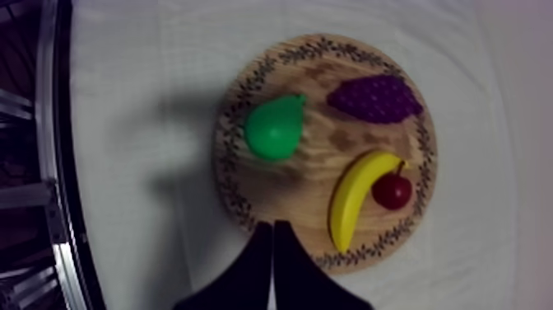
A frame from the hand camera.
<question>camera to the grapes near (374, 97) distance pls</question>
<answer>Estimated at 366 mm.</answer>
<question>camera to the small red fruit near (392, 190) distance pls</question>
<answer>Estimated at 374 mm.</answer>
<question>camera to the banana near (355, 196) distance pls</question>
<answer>Estimated at 365 mm.</answer>
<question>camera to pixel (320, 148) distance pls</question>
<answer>Estimated at 395 mm.</answer>
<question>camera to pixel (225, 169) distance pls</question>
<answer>Estimated at 360 mm.</answer>
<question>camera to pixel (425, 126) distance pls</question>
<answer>Estimated at 422 mm.</answer>
